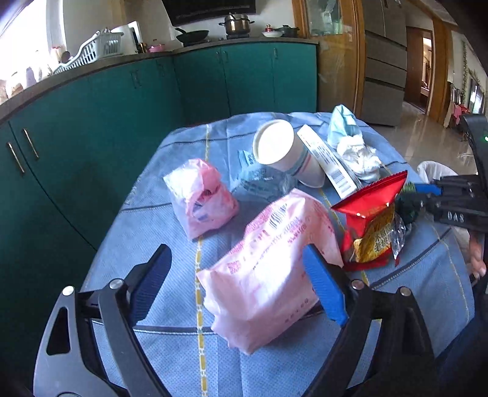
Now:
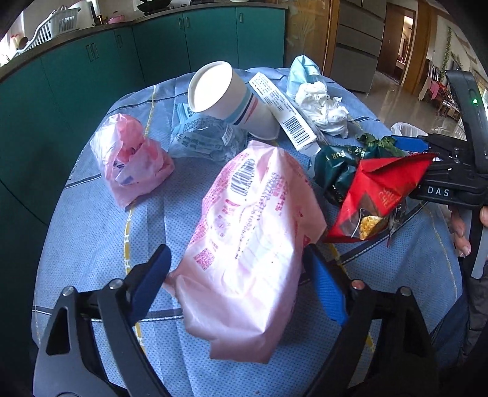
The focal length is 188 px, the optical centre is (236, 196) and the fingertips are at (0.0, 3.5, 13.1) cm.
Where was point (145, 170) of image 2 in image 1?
[219, 210]
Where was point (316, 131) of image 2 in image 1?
[354, 179]
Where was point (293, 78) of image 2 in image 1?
[334, 128]
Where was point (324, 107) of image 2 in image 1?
[361, 157]
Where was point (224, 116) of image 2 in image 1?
[285, 169]
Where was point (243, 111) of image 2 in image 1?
[300, 164]
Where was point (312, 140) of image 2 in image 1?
[353, 189]
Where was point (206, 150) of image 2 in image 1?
[264, 195]
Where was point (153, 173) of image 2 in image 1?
[225, 213]
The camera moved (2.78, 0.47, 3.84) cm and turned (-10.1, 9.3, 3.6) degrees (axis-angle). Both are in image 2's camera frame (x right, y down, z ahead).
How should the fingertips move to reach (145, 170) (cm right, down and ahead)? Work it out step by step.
Same point in image 1: (219, 210)
Lens distortion: too large to triangulate
Depth by eye ≈ 13.9 cm
Right of the camera ≈ -7.4 cm
Down from the camera ≈ -2.1 cm
Offset = (right, down, depth) − fingertips = (-7.4, -2.1, 13.9) − (0.0, 3.5, 13.1) = (-7.4, -5.6, 0.8) cm
Between the fingers? no
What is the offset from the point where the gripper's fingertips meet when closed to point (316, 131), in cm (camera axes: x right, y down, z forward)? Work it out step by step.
Same point in image 1: (354, 179)
Lens distortion: too large to triangulate
Depth by eye ≈ 16.1 cm
Right of the camera ≈ 7.6 cm
Down from the camera ≈ -6.2 cm
Offset = (right, down, depth) − fingertips = (7.6, -6.2, 16.1) − (0.0, 3.5, 13.1) = (7.6, -9.7, 3.0) cm
Between the fingers? no
